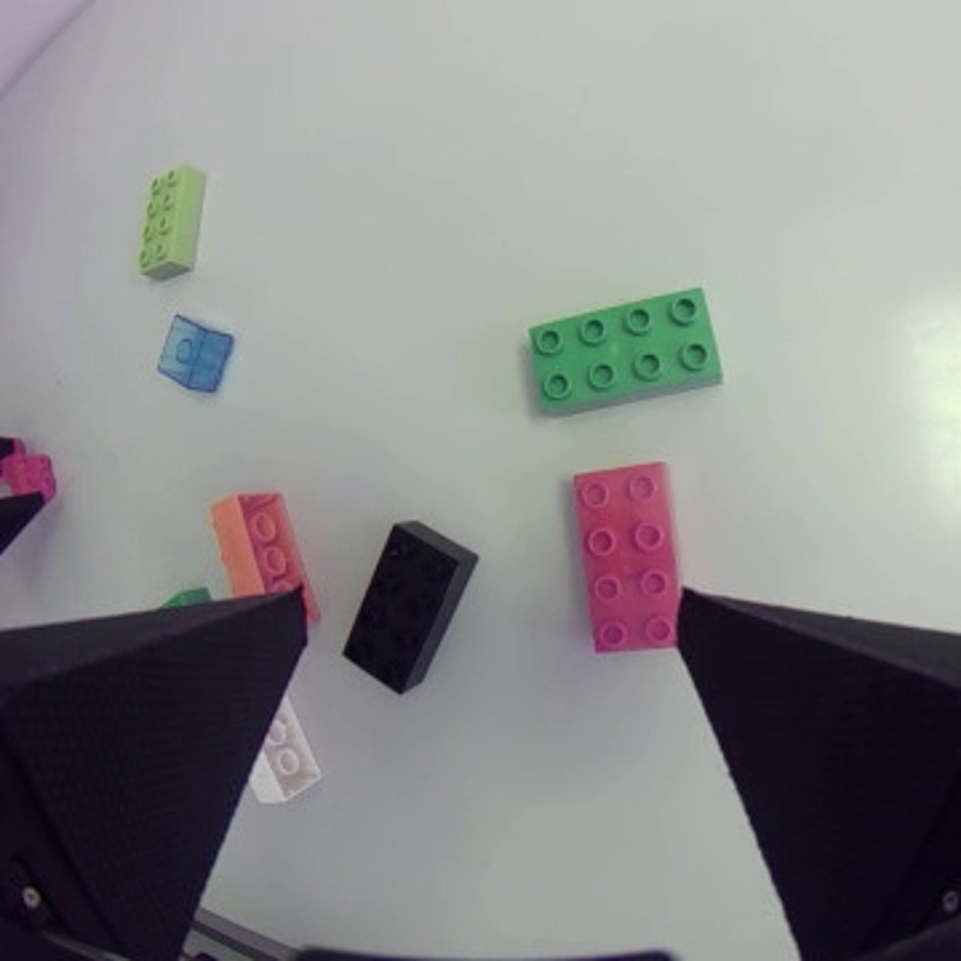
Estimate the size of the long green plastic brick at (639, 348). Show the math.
Actual size ≈ 6.3 cm
Opposite edges: (532, 371), (712, 334)
Size in the image = √((712 - 532)² + (371 - 334)²) = 184 px
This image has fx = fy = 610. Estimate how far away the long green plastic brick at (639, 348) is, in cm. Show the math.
Distance from the camera = focal length · actual size / size in the image = 610 · 6.3 / 184 = 20.9 cm
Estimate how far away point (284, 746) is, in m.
0.25
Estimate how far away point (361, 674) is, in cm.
25.4
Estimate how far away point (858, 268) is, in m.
0.19
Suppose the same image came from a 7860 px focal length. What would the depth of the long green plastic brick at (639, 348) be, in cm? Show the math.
Distance from the camera = focal length · actual size / size in the image = 7860 · 6.3 / 184 = 269.1 cm
